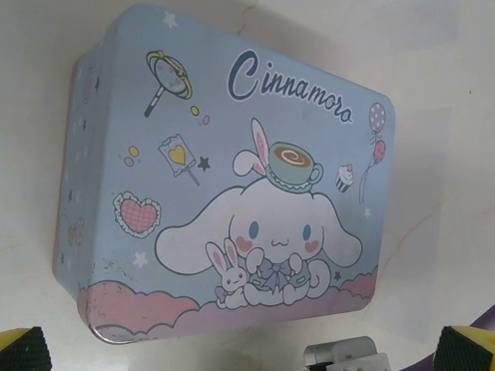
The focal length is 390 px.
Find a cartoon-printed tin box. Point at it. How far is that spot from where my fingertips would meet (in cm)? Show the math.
Where the fingertips would meet: at (238, 346), depth ≈ 9.4 cm
Cartoon-printed tin box: at (232, 183), depth ≈ 17.2 cm
Ahead = object depth - fingertip depth = 17.2 - 9.4 = 7.8 cm
Right of the fingertips ≈ -0.2 cm
Down from the fingertips ≈ -4.3 cm
Total distance = √(ahead² + right² + down²) = √(7.8² + (-0.2)² + (-4.3)²) = 8.9 cm
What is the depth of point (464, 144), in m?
0.450
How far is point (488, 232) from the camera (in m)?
0.505
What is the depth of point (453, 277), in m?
0.458
